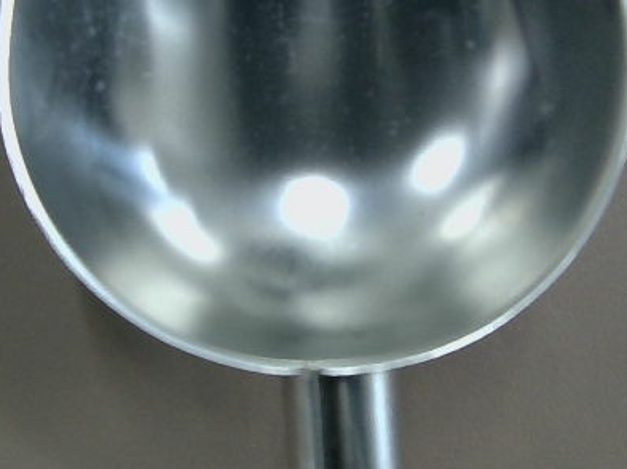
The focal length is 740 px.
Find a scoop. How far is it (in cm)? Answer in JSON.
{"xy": [316, 61], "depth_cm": 14.2}
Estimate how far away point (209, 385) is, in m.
0.162
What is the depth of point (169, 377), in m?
0.162
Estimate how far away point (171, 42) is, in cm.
13.5
